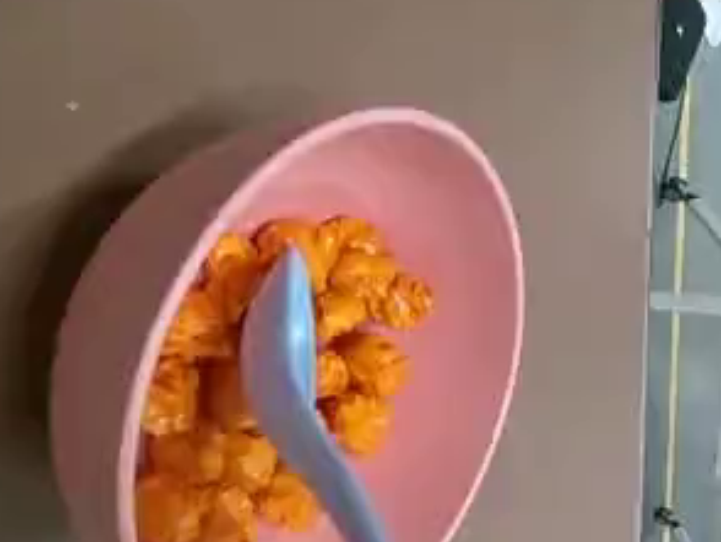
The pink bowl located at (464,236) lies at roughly 26cm from the camera.
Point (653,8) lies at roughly 44cm from the camera.
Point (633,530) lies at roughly 62cm from the camera.
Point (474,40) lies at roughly 33cm from the camera.
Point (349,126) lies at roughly 19cm from the camera.
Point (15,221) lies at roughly 21cm from the camera.
